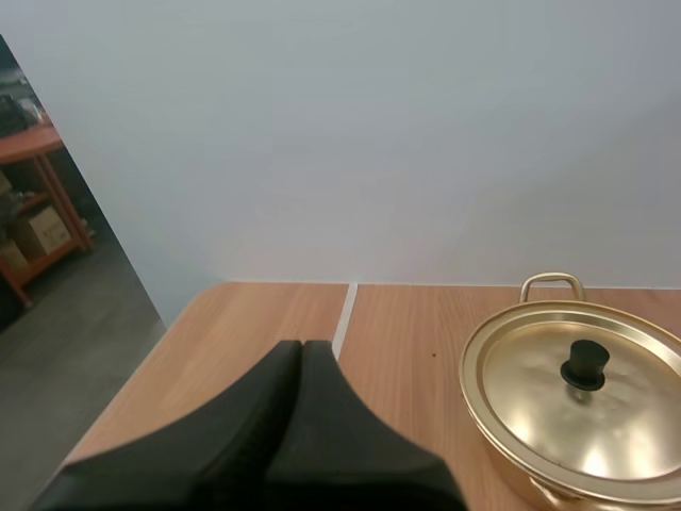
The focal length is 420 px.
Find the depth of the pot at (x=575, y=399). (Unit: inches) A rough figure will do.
About 11in.
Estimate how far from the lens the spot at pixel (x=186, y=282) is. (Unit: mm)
I'd estimate 613mm.
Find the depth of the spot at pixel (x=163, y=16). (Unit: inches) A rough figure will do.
Around 16in.
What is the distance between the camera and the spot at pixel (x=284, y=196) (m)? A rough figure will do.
Around 0.49m.
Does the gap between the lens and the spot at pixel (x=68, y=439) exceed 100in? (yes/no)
No.
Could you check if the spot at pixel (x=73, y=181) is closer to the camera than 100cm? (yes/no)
No.
